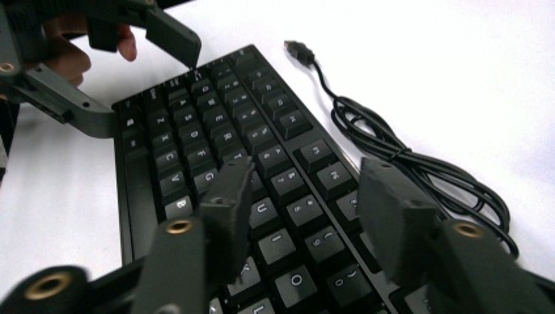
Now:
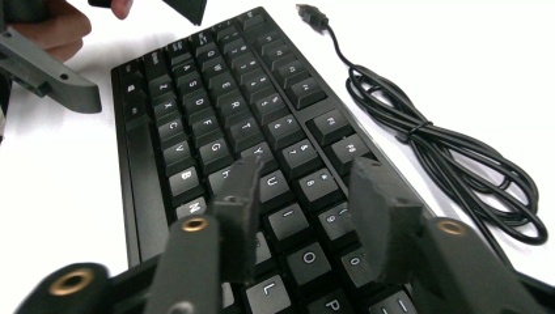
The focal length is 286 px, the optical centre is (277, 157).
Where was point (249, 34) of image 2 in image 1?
[240, 70]
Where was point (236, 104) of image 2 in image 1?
[228, 135]
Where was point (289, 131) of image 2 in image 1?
[278, 160]
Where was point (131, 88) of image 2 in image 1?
[130, 122]
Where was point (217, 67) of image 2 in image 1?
[211, 101]
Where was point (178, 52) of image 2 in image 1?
[175, 88]
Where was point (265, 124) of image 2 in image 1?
[255, 154]
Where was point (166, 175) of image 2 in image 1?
[162, 205]
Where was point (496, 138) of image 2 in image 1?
[471, 162]
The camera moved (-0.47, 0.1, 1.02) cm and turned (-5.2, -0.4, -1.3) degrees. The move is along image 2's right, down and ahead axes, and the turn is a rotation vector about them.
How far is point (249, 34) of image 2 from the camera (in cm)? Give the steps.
Match in image 1: (240, 70)
Lens distortion: small
Without the rotation = (240, 70) rotated by (5.2, 0.4, 1.3) degrees = (243, 40)
Shift in x = 243 - 249 = -6 px, too small to triangulate
Estimated depth ≈ 20.6 cm
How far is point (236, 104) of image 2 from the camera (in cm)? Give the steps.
Match in image 1: (228, 135)
Lens distortion: small
Without the rotation = (228, 135) rotated by (5.2, 0.4, 1.3) degrees = (230, 108)
Shift in x = 230 - 236 = -6 px, too small to triangulate
Estimated depth ≈ 16.6 cm
